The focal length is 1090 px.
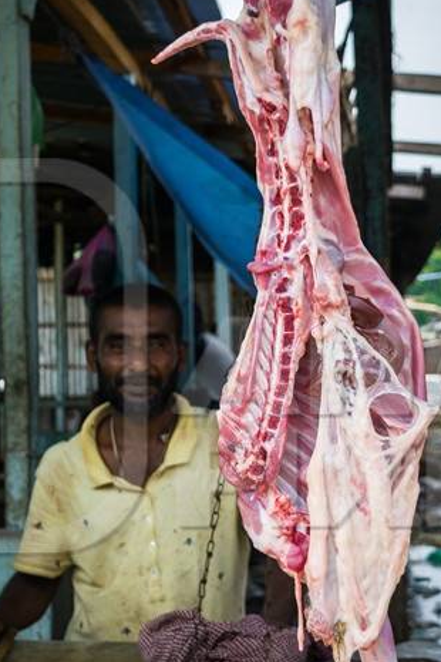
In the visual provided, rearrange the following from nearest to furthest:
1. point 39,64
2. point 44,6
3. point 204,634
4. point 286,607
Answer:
1. point 204,634
2. point 286,607
3. point 44,6
4. point 39,64

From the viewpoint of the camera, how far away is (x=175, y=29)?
248 inches

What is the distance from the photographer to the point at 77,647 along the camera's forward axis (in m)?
2.94

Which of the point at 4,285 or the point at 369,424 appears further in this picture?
the point at 4,285

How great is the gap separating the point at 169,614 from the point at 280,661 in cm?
32

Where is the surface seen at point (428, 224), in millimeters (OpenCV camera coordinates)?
(2007, -1027, 10575)

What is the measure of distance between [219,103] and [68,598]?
3731 mm

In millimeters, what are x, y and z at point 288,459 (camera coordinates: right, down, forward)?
(125, 237, 2023)

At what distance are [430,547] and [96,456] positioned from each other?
607 centimetres

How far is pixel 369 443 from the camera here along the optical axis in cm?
184

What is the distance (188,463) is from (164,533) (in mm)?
244

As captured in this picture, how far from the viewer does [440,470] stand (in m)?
14.6

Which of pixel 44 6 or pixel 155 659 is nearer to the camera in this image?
pixel 155 659

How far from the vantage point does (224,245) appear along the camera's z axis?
5.14m

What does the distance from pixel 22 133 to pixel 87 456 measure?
160cm

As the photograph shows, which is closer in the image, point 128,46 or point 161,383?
point 161,383

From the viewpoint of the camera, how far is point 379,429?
6.24 feet

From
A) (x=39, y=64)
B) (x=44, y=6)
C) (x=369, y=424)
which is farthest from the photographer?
(x=39, y=64)

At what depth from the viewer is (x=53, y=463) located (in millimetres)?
3511

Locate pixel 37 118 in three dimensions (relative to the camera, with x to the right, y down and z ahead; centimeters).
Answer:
(-88, -102, 526)

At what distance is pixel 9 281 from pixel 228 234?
1.16 meters

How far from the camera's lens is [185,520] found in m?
3.44

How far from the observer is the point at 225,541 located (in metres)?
3.46
